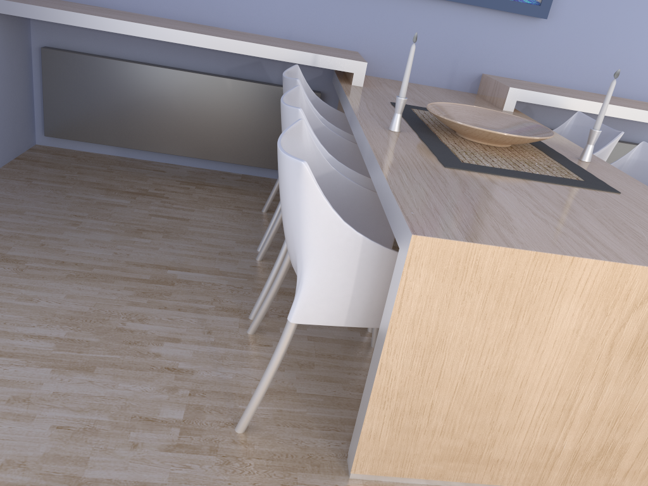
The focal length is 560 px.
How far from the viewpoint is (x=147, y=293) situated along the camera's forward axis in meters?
2.13

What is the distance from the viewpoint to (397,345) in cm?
131

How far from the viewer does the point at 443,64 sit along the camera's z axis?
3.32 metres

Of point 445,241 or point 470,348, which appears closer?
point 445,241

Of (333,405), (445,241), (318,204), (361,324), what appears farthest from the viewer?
(333,405)

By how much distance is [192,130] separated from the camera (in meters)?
3.33

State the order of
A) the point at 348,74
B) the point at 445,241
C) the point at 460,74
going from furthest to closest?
1. the point at 460,74
2. the point at 348,74
3. the point at 445,241

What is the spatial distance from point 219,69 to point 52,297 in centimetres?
178

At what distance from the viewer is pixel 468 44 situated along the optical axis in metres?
3.28

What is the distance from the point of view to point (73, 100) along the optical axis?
127 inches

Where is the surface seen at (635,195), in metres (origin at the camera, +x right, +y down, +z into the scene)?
(1.01, -0.15, 1.82)

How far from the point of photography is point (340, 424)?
1666 mm

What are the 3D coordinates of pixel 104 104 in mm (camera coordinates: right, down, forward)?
(-1264, -801, 3235)

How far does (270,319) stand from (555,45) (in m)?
2.45

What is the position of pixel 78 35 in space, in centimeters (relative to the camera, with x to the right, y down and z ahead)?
(-137, -116, 314)

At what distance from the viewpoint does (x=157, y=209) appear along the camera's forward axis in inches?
112

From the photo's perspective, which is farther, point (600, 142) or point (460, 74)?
point (460, 74)

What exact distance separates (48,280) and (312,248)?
1235mm

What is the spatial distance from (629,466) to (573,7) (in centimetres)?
266

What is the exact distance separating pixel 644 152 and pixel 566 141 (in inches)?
12.2

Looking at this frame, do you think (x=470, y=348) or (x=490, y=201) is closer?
(x=470, y=348)

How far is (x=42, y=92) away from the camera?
3.19 m

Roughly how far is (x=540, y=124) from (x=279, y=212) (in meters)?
1.13
